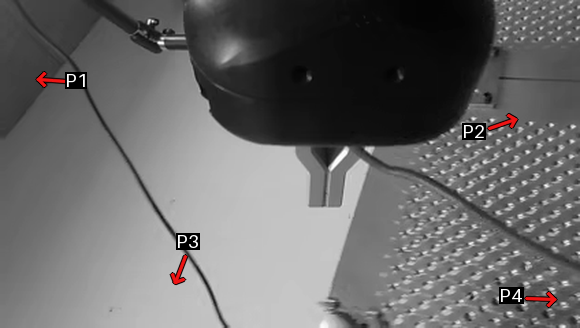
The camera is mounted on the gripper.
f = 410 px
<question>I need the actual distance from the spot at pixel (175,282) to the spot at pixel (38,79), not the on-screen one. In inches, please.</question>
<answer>62.4 inches</answer>
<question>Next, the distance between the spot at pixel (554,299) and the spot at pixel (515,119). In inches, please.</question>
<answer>8.1 inches</answer>
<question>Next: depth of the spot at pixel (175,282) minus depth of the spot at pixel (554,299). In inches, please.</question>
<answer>32.6 inches</answer>
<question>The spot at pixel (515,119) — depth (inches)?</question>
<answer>18.6 inches</answer>
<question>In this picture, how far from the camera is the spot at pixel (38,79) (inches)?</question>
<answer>84.6 inches</answer>
